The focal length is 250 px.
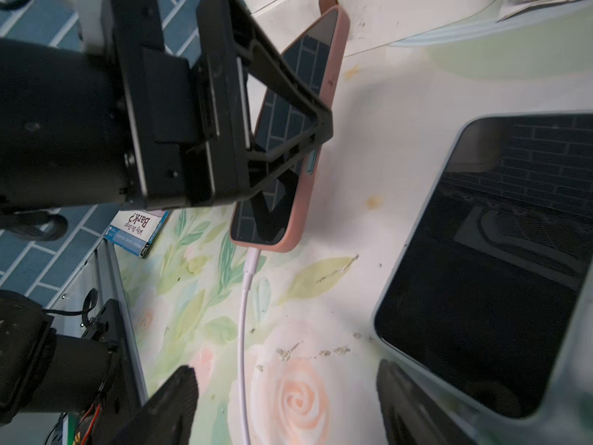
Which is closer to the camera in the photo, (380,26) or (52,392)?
(52,392)

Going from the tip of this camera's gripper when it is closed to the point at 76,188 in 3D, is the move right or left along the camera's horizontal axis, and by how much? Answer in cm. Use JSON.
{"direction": "left", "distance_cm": 6.7}

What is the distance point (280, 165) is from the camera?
0.11m

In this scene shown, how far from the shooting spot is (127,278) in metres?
0.34

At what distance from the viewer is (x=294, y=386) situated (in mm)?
157

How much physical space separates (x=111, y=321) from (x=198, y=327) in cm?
14.8

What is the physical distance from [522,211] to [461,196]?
0.03 m

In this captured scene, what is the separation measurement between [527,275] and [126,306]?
1.243 ft

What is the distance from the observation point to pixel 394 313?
14.2cm

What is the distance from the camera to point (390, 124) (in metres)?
0.22

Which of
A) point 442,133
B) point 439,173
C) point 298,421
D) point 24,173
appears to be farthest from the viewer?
point 442,133

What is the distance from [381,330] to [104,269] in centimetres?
43.7

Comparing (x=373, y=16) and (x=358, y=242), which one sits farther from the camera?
(x=373, y=16)

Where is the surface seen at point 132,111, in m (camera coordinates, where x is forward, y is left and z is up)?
(0.074, 0.050, 0.031)

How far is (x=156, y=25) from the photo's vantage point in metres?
0.08

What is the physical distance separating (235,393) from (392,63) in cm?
30.6

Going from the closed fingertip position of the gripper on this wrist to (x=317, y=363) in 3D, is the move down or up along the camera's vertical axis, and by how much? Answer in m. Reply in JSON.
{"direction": "down", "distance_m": 0.030}

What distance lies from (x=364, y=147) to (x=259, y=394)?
198 mm

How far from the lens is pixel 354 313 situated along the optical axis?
160mm

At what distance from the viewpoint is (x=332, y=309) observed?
16.8 centimetres

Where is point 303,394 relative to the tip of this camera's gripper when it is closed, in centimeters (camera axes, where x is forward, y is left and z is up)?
(5.9, -1.0, -4.6)

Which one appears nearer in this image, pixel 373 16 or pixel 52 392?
pixel 52 392

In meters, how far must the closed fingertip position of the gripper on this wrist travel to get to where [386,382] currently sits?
0.04

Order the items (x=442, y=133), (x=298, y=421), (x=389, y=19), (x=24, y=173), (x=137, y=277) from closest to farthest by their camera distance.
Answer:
1. (x=24, y=173)
2. (x=298, y=421)
3. (x=442, y=133)
4. (x=389, y=19)
5. (x=137, y=277)

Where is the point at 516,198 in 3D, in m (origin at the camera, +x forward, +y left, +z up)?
(0.140, -0.115, 0.012)

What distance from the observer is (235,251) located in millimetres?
246

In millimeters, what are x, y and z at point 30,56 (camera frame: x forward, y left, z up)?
(67, 75, 44)
